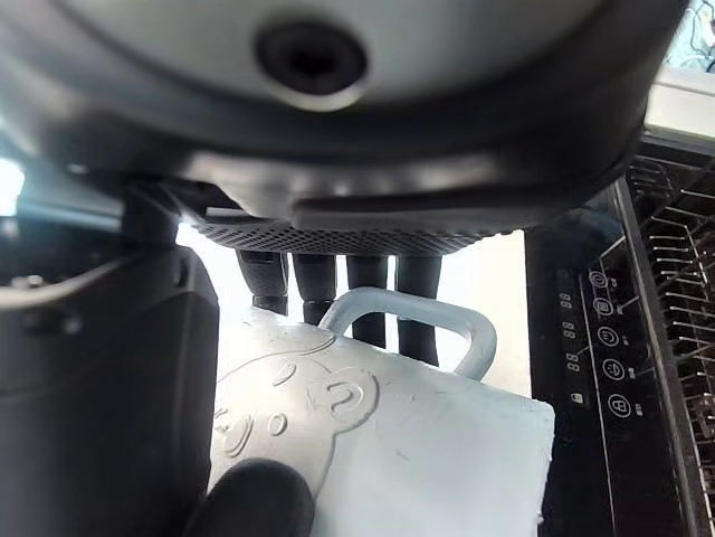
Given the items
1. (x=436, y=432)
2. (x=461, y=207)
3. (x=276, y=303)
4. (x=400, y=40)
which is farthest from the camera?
(x=276, y=303)

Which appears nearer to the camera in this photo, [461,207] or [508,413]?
[461,207]

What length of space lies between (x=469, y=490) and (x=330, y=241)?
0.228 feet

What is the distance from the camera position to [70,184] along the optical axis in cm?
5.0

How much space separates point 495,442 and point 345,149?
7.7 cm

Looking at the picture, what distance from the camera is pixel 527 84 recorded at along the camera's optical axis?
43 millimetres

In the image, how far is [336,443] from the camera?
80mm

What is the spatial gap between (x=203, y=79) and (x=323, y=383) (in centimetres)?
7.3

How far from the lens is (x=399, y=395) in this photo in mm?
88

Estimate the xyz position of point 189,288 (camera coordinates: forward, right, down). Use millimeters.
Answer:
(65, -32, 1)

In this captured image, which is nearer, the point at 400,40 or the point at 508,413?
the point at 400,40

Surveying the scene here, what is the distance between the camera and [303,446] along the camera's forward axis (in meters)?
0.080

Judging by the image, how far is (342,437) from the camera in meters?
0.081

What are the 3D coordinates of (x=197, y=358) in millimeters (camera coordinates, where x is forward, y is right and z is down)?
(65, -31, 15)

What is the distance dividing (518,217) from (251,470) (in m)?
0.070

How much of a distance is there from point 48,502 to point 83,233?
0.122 feet

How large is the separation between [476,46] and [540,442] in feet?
0.282

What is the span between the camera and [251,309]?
0.119 metres

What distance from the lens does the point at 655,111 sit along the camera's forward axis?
0.352 metres

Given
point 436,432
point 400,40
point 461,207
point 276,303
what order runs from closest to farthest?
point 400,40
point 461,207
point 436,432
point 276,303

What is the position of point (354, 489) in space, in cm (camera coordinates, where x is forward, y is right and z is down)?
(7.4, 0.0, 4.6)

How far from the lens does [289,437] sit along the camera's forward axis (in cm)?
8.2
